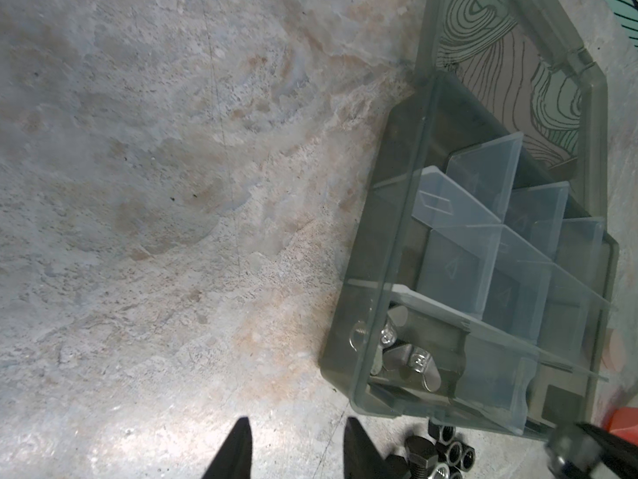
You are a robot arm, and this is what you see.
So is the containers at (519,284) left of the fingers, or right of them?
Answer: right
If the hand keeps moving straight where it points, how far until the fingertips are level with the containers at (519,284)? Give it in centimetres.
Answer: 14.3 cm
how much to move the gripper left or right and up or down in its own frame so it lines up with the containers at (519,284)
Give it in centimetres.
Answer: right by 18.4 cm / down by 3.5 cm
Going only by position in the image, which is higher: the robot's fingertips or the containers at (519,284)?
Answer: the containers at (519,284)
